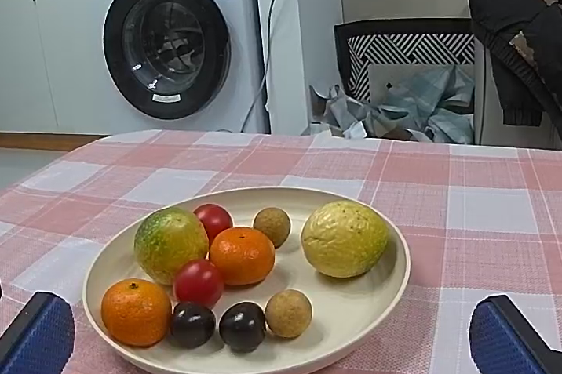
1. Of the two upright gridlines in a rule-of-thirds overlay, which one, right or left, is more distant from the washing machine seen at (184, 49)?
right
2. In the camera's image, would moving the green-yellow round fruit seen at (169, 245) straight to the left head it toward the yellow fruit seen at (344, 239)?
no
